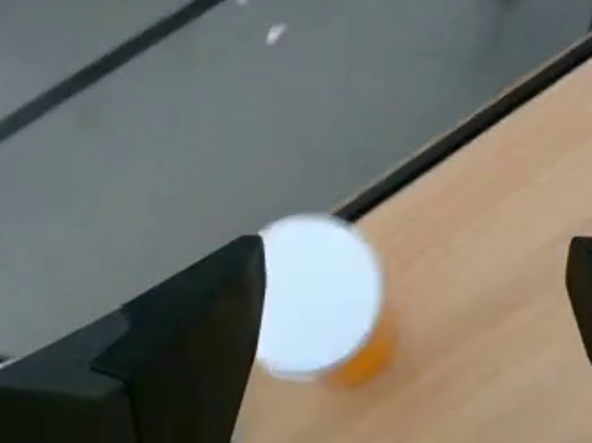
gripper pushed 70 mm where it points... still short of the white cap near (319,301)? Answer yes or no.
No

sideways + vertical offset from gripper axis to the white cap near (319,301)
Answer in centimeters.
Left by 2.2 cm; down by 3.2 cm

